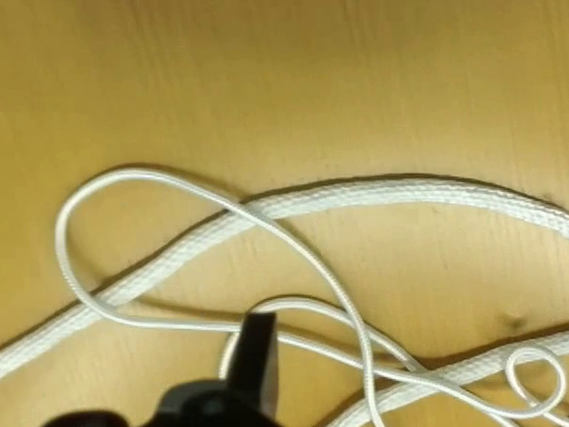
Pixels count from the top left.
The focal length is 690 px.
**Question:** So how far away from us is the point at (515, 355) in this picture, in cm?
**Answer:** about 40.5 cm

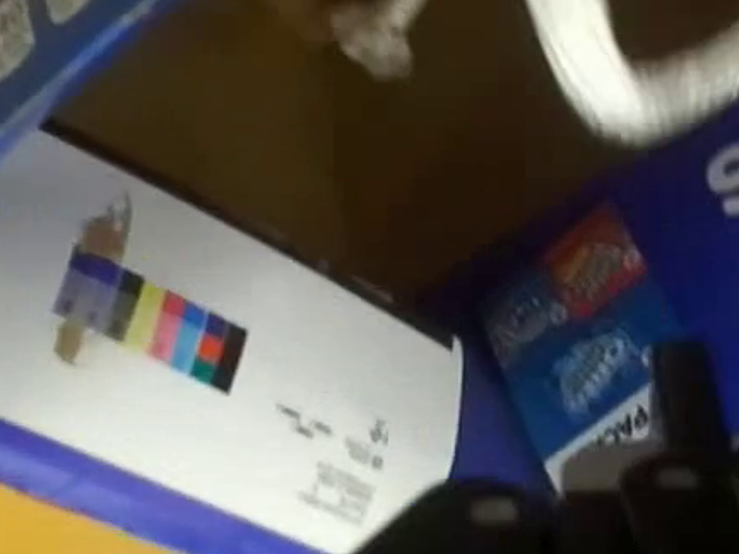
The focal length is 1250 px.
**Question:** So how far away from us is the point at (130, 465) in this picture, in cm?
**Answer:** about 25.8 cm

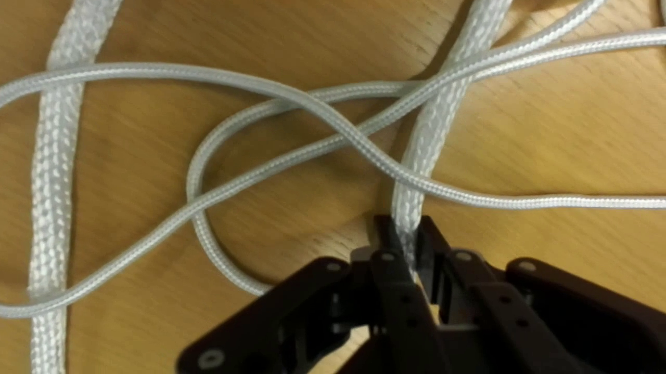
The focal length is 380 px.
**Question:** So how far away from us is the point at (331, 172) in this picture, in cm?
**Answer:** about 17.1 cm

